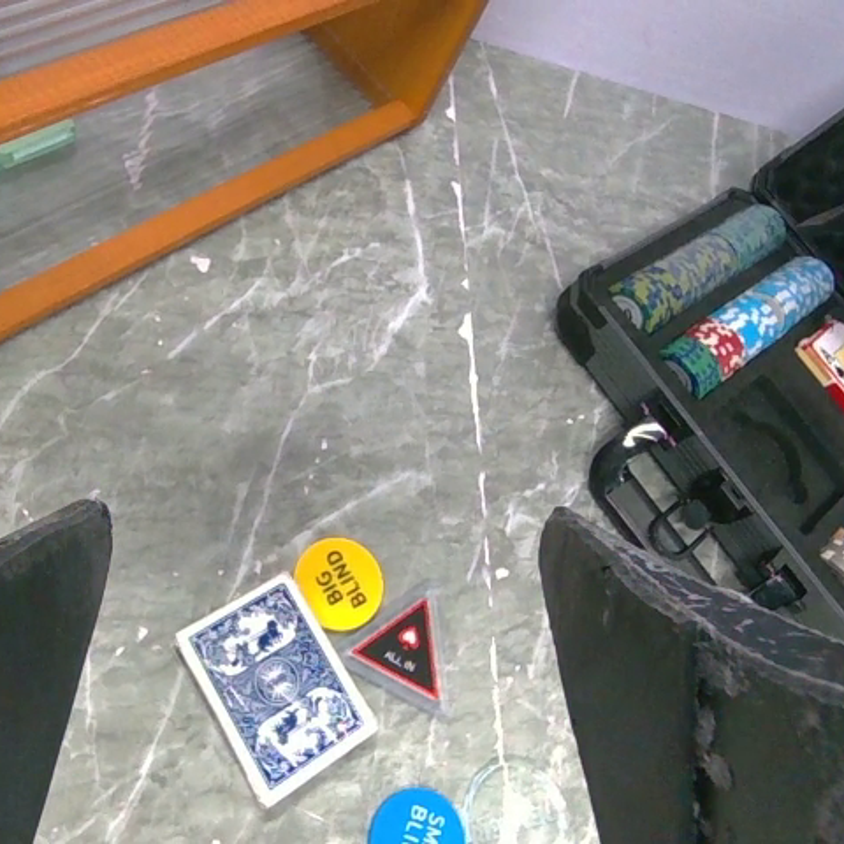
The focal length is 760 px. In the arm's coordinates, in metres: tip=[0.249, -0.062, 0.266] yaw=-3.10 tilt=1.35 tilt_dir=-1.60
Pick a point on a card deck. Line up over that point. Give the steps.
Card deck: pixel (294, 713)
Going straight down, the gripper lands at: (167, 677)
Offset right in the image ≈ 0.059 m
Offset up in the image ≈ -0.015 m
Image right, in the arm's axes = (cos(yaw), sin(yaw)) = (cos(-3.10), sin(-3.10)) = (-0.999, -0.042)
Image up, in the arm's axes = (-sin(yaw), cos(yaw)) = (0.042, -0.999)
Move = offset right * image right + offset up * image up = 0.059 * (-0.999, -0.042) + (-0.015) * (0.042, -0.999) = (-0.060, 0.013) m
New position = tip + move = (0.249, -0.062) + (-0.060, 0.013) = (0.189, -0.049) m
Length of the move = sqrt((-0.060)^2 + 0.013^2) = 0.061 m
Lined up before the move (within 0.02 m)? 0.061 >= 0.02, so no
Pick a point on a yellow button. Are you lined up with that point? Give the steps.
Yellow button: pixel (340, 579)
Going straight down, the gripper lands at: (167, 677)
Offset right in the image ≈ 0.084 m
Offset up in the image ≈ 0.055 m
Image right, in the arm's axes = (cos(yaw), sin(yaw)) = (cos(-3.10), sin(-3.10)) = (-0.999, -0.042)
Image up, in the arm's axes = (-sin(yaw), cos(yaw)) = (0.042, -0.999)
Move = offset right * image right + offset up * image up = 0.084 * (-0.999, -0.042) + 0.055 * (0.042, -0.999) = (-0.082, -0.058) m
New position = tip + move = (0.249, -0.062) + (-0.082, -0.058) = (0.167, -0.120) m
Length of the move = sqrt((-0.082)^2 + (-0.058)^2) = 0.100 m
Lined up (within 0.02 m)? 0.100 >= 0.02, so no
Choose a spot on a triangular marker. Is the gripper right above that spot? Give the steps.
Triangular marker: pixel (392, 654)
Going straight down, the gripper lands at: (167, 677)
Offset right in the image ≈ 0.114 m
Offset up in the image ≈ 0.016 m
Image right, in the arm's axes = (cos(yaw), sin(yaw)) = (cos(-3.10), sin(-3.10)) = (-0.999, -0.042)
Image up, in the arm's axes = (-sin(yaw), cos(yaw)) = (0.042, -0.999)
Move = offset right * image right + offset up * image up = 0.114 * (-0.999, -0.042) + 0.016 * (0.042, -0.999) = (-0.113, -0.021) m
New position = tip + move = (0.249, -0.062) + (-0.113, -0.021) = (0.136, -0.083) m
Length of the move = sqrt((-0.113)^2 + (-0.021)^2) = 0.115 m
Lined up (within 0.02 m)? 0.115 >= 0.02, so no
